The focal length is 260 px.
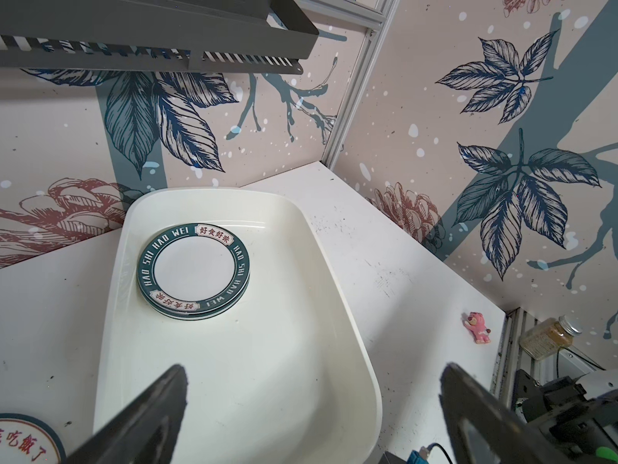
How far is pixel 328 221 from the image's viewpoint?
0.719 m

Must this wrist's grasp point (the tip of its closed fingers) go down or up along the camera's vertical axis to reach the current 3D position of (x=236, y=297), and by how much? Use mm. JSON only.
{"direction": "down", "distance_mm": 57}

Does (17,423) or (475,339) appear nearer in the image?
(17,423)

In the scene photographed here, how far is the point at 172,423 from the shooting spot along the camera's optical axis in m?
0.087

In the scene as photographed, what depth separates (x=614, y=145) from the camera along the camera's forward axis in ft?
1.626

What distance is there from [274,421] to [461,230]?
67.0 centimetres

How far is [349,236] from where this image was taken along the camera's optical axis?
2.313ft

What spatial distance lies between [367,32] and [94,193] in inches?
29.12

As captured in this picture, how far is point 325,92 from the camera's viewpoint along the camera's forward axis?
74.7 centimetres

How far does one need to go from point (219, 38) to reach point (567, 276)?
0.858 meters

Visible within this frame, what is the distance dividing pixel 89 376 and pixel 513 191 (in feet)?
2.900

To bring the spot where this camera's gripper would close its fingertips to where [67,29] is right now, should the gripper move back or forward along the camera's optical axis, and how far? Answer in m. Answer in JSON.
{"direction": "forward", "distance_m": 0.108}

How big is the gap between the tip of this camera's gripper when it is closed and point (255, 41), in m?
0.358

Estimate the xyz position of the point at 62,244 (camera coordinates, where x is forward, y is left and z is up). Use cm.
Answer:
(46.5, 43.3, -2.0)

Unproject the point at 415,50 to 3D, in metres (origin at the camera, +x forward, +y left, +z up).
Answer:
(0.662, -0.277, 0.438)

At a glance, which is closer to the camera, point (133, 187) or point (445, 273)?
point (133, 187)

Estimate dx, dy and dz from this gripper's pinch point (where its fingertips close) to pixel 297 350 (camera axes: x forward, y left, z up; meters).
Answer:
(0.361, 0.019, -0.142)

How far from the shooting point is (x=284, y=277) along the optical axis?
543mm

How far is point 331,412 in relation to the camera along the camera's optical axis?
40.8 cm

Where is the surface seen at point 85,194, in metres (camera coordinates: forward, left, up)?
(0.448, 0.380, 0.060)

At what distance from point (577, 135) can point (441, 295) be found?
0.422 m

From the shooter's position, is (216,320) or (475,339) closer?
(216,320)

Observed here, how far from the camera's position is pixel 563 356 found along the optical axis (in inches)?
25.18

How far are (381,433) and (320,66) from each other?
0.749 meters

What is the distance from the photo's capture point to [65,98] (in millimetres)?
358

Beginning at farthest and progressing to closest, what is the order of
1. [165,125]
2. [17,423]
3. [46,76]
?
1. [165,125]
2. [46,76]
3. [17,423]

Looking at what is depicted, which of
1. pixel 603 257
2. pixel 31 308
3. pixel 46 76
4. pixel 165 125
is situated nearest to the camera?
pixel 46 76
